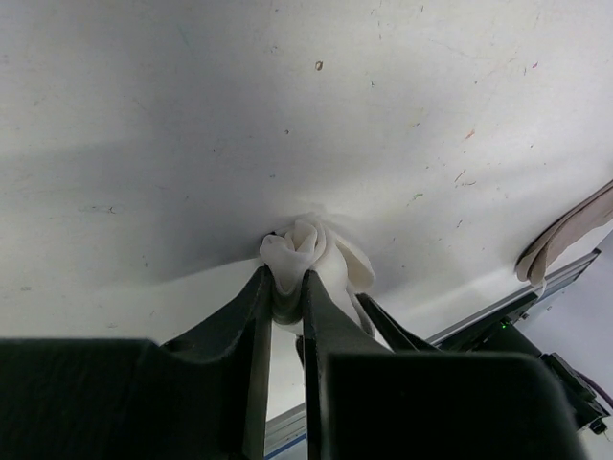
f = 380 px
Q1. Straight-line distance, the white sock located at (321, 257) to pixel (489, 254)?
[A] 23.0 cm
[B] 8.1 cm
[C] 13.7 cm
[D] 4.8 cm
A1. A

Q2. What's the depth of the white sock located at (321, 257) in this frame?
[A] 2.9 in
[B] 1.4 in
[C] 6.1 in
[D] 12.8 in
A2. C

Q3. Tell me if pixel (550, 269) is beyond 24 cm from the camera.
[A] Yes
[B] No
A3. A

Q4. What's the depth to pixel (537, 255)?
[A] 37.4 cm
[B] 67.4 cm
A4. A

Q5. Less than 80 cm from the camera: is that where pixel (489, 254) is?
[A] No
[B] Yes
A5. B

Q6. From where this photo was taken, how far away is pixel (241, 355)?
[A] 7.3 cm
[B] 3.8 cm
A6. A

